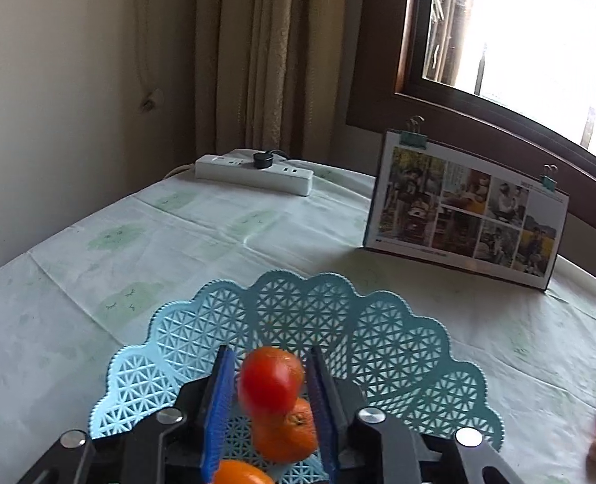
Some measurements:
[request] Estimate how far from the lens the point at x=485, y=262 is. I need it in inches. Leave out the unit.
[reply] 14
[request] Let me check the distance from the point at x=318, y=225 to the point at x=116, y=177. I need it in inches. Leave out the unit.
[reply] 22
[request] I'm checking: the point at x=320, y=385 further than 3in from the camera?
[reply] yes
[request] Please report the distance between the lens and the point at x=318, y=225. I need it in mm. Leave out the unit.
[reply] 411
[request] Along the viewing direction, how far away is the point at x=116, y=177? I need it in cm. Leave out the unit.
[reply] 68
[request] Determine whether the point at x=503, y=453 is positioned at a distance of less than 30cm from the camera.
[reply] yes
